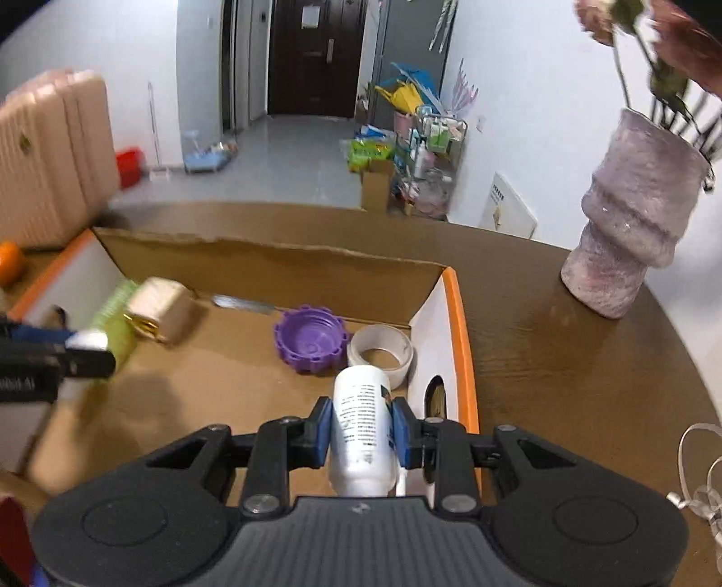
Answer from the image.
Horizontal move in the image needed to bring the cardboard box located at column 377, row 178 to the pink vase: right.
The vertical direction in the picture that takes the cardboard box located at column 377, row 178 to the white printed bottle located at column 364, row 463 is down.
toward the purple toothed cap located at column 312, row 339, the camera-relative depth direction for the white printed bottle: farther
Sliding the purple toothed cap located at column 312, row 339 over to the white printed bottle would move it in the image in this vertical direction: down.
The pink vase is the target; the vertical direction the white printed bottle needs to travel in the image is up.
